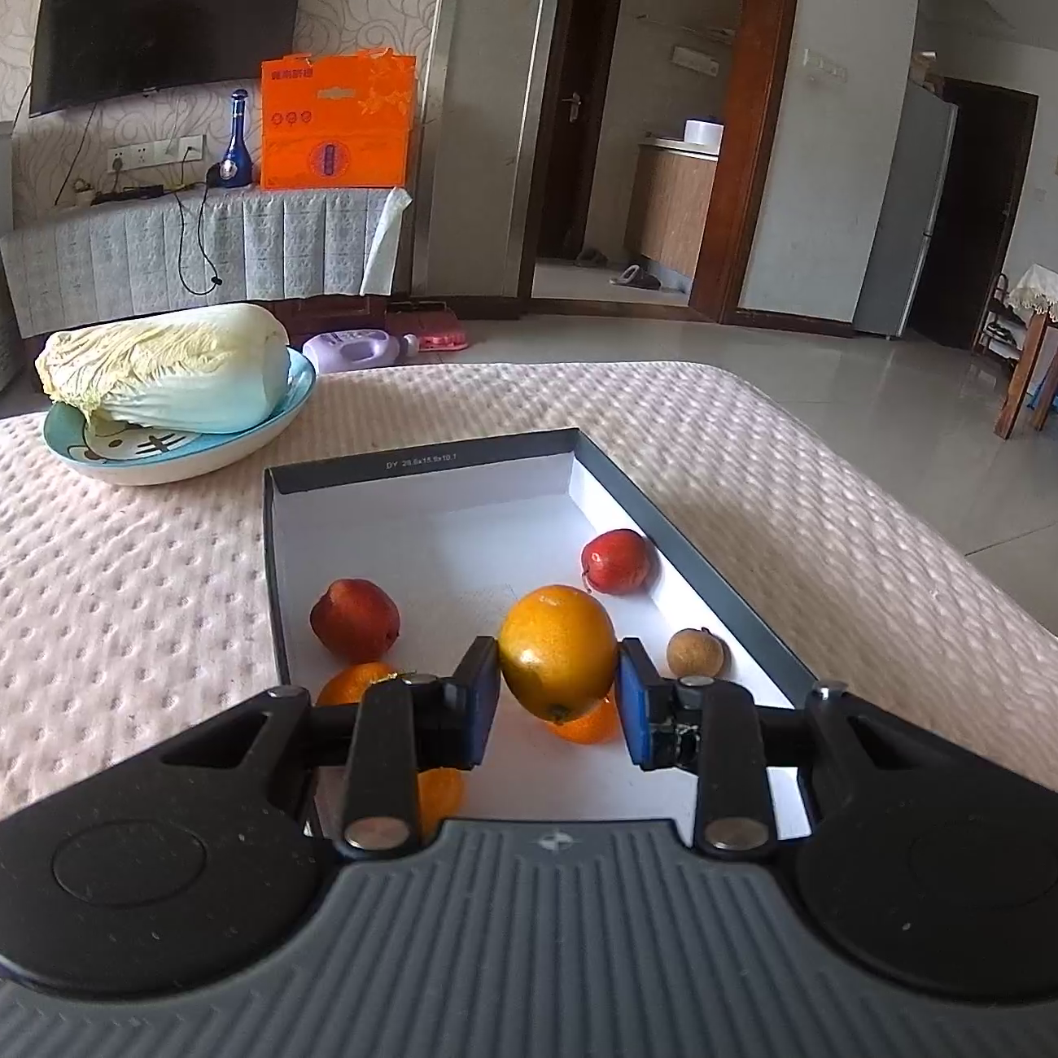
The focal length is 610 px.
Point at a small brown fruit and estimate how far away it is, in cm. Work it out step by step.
Position in the image: (695, 653)
Edges: (666, 653), (726, 653)
Span in the image = 726 - 666 = 60 px
True span: about 2.5 cm
Depth = focal length * true span / span in the image = 610 * 2.5 / 60 = 25.4 cm
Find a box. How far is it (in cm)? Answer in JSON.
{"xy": [717, 588], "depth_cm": 24.7}
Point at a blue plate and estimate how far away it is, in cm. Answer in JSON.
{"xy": [152, 467], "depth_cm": 28.2}
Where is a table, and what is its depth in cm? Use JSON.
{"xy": [113, 610], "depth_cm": 23.0}
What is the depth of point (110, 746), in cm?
17.4
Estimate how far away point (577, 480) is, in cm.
34.4
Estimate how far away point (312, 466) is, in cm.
28.0
